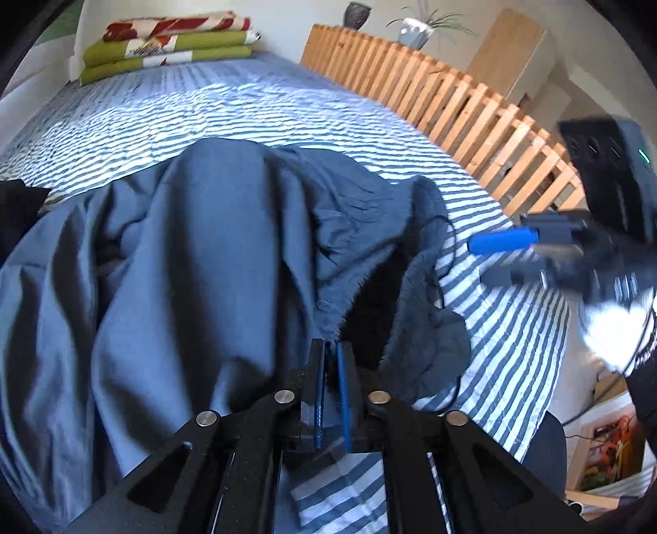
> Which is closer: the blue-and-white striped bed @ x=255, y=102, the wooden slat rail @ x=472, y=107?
the blue-and-white striped bed
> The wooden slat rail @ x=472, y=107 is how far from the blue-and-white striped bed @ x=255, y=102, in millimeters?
592 mm
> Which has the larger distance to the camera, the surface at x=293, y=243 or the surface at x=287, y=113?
the surface at x=287, y=113
